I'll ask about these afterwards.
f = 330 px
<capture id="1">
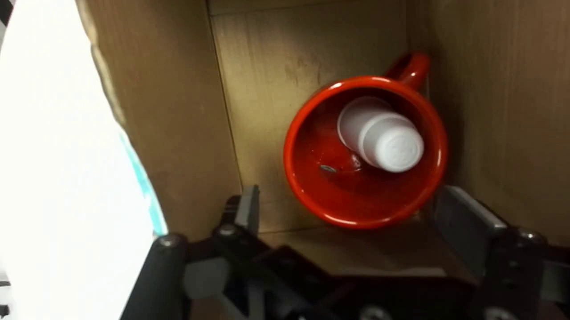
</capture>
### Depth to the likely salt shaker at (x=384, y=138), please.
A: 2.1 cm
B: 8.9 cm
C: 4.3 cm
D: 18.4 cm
D

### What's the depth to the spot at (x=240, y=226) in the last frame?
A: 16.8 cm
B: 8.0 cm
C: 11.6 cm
C

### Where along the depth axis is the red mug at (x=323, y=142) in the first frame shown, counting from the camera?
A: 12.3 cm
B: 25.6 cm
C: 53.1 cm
B

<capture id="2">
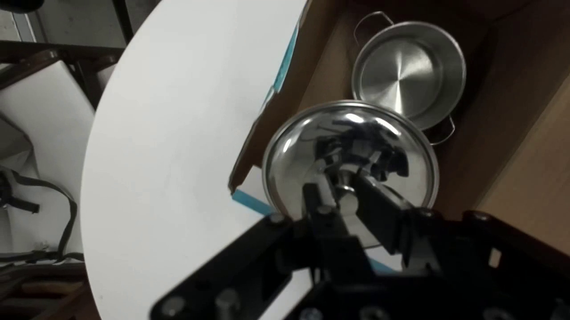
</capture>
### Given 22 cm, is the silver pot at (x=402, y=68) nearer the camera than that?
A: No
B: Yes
A

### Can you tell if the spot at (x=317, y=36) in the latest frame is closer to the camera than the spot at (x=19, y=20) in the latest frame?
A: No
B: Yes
B

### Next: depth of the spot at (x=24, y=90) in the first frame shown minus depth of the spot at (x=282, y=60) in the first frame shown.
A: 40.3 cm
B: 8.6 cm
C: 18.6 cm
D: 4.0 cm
D

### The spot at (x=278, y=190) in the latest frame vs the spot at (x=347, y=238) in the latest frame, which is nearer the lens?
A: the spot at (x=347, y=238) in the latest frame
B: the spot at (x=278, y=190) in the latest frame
A

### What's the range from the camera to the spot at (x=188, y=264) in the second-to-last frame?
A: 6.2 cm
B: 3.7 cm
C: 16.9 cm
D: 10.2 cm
D

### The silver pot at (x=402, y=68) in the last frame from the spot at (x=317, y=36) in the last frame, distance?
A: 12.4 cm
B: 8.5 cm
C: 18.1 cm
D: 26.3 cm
B

